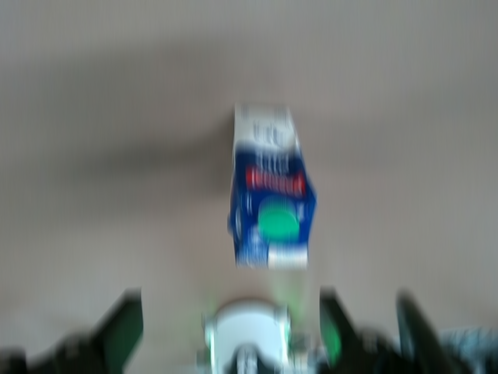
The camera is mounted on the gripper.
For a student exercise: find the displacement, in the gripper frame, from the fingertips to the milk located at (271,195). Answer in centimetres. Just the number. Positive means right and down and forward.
+3.0, -4.2, +10.1
